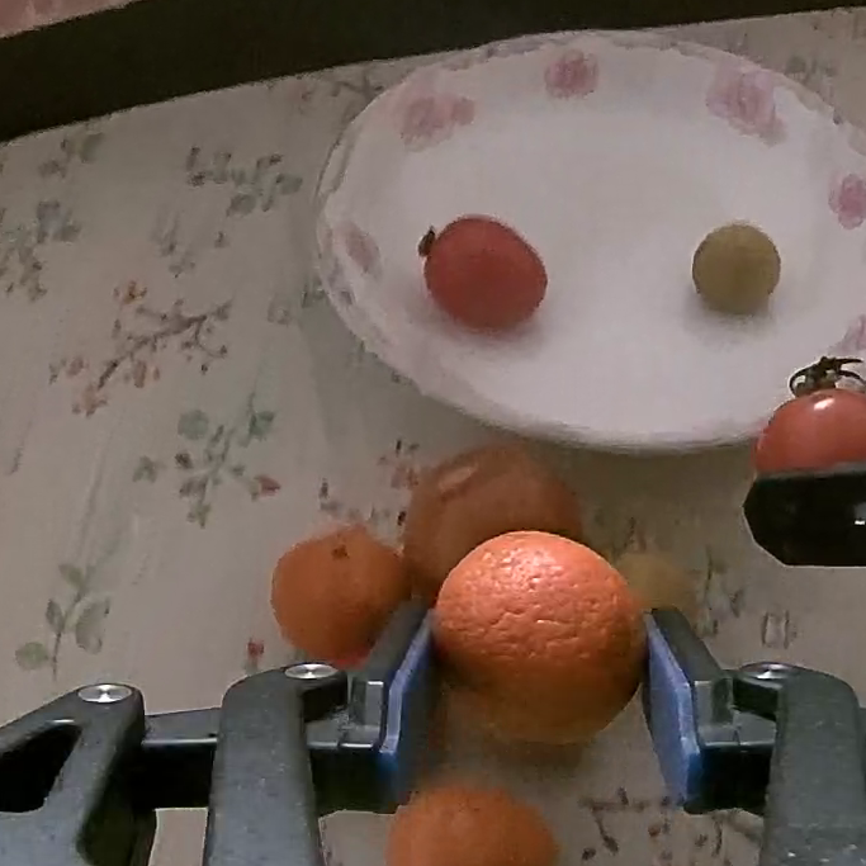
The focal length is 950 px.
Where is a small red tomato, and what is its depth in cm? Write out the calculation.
Pixel: (483, 271)
Endpoints: (439, 231), (526, 318)
Apparent size = sqrt((526 - 439)**2 + (318 - 231)**2) = 123 px
Actual size ~ 3.5 cm
Depth = focal length * actual size / apparent size = 950 * 3.5 / 123 = 27.0 cm
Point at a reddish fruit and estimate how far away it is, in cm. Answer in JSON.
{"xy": [828, 420], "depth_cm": 17.9}
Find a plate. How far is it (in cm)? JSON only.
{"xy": [616, 151], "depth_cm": 32.6}
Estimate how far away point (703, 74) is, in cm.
32.8
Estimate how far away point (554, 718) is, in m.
0.14
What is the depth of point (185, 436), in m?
0.26
